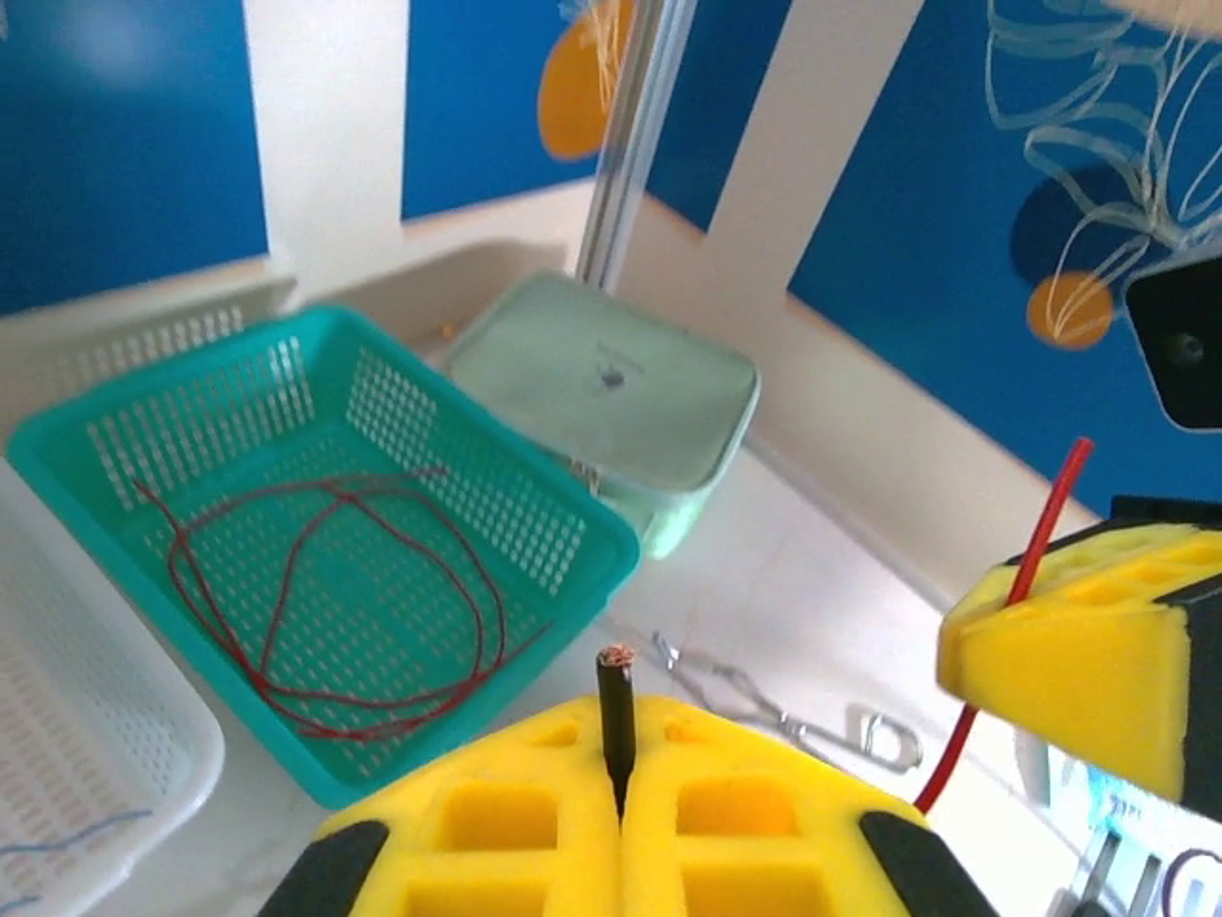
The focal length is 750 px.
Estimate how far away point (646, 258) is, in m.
0.88
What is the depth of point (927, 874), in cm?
5.6
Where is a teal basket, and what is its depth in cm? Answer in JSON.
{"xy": [312, 396], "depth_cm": 64.6}
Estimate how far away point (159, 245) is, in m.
0.55
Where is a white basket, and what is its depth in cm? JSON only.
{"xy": [107, 736], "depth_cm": 44.6}
